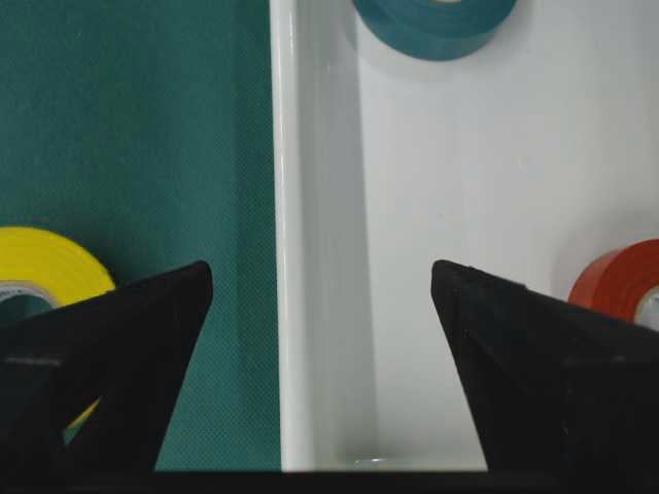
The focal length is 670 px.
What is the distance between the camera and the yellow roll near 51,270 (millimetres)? 232 millimetres
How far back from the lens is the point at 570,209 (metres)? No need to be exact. 0.29 metres
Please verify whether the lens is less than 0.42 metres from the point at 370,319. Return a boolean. true
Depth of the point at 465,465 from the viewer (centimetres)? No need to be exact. 26 centimetres
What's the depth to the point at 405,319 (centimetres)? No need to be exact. 27 centimetres
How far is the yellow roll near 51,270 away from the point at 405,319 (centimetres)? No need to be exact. 13 centimetres
